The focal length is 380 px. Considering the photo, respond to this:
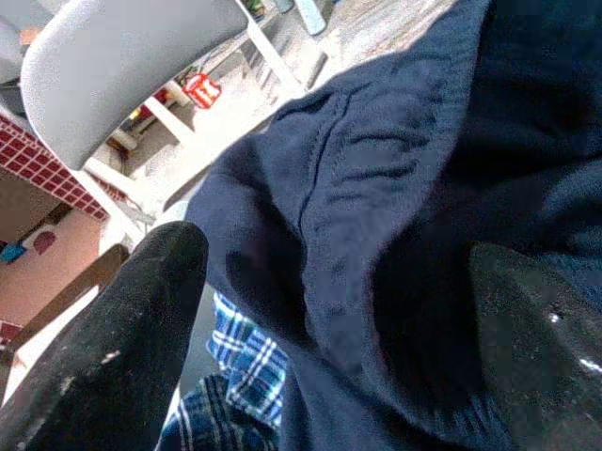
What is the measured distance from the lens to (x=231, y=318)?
7.28 inches

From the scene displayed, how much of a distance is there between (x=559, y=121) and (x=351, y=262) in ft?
0.23

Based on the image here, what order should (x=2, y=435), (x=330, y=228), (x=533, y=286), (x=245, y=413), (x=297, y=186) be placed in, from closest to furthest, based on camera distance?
(x=2, y=435) < (x=533, y=286) < (x=330, y=228) < (x=297, y=186) < (x=245, y=413)

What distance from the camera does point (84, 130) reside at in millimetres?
663

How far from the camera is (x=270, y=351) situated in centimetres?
17.3

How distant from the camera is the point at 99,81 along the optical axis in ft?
2.08

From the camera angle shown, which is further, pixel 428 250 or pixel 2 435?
pixel 428 250

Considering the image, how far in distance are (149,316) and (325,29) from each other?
1.76 m

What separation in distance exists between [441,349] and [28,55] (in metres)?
0.78

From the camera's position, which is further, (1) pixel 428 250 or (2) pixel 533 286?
(1) pixel 428 250

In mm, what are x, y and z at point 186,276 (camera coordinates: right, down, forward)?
(-25, 11, 81)

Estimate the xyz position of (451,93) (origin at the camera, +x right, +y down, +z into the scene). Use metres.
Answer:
(0.036, -0.032, 0.092)

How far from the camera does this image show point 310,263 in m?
0.10

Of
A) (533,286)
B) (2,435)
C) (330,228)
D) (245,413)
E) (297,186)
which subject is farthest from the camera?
(245,413)

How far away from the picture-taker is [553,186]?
9.9cm

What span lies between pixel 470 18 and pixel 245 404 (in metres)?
0.17

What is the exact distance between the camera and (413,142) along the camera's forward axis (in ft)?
0.31

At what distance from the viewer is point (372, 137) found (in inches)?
4.00

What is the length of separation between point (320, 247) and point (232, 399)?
0.11m

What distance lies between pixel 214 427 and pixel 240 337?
0.04m

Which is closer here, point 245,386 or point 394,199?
point 394,199

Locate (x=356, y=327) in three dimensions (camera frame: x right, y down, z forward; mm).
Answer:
(11, 22, 83)

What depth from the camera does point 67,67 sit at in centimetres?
62.0
